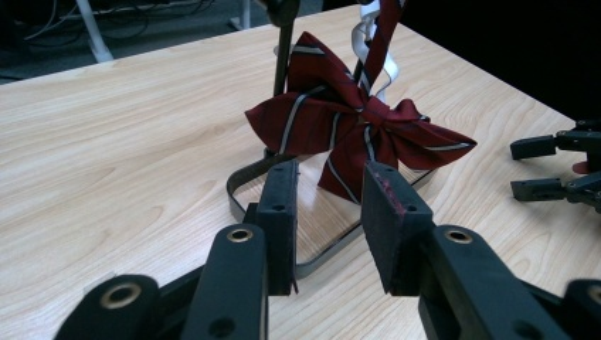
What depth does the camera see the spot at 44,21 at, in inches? 59.8
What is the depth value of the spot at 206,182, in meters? 0.282
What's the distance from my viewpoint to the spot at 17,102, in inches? 12.4
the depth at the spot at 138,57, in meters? 0.391
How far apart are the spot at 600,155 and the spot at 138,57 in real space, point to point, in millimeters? 530
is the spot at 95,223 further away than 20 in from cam No.
